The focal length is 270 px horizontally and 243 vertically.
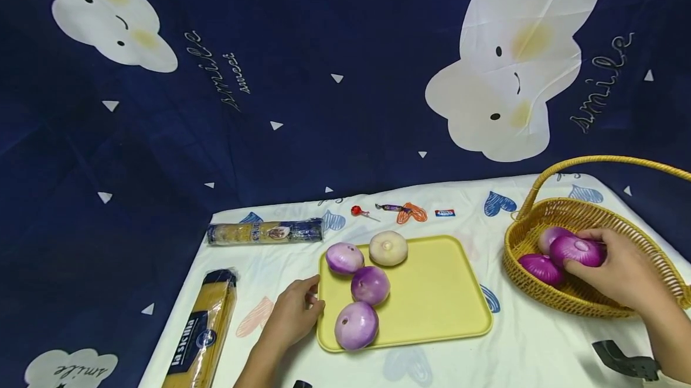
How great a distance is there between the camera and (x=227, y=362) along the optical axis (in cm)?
48.1

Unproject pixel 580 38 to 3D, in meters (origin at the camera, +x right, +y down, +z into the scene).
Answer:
(0.404, -0.297, 0.444)

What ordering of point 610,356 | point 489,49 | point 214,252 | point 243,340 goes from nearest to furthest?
point 610,356 < point 489,49 < point 243,340 < point 214,252

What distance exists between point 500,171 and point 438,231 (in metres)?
0.26

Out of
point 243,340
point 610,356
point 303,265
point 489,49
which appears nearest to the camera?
point 610,356

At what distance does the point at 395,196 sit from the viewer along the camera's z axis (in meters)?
0.72

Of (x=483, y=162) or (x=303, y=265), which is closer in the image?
(x=303, y=265)

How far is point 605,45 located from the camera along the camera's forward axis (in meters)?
0.45

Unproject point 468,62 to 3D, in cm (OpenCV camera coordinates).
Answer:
(20.7, -24.5, 44.7)

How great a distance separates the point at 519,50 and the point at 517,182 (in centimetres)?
35.5

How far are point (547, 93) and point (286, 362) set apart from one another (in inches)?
29.36

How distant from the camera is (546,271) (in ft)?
1.47

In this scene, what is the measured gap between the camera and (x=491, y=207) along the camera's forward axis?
0.64 metres

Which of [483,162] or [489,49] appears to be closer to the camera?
[489,49]

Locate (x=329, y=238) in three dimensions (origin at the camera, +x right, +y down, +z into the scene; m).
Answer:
(-0.036, 0.114, 0.634)

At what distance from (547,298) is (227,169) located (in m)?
0.70

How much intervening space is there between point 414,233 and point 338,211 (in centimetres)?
19.9

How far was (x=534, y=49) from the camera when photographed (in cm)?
46.8

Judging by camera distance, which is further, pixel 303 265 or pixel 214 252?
pixel 214 252

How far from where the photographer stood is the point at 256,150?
62.0 cm

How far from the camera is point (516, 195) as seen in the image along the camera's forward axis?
65.4cm

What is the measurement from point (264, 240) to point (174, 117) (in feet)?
1.07

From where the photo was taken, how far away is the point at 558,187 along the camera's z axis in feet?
2.15
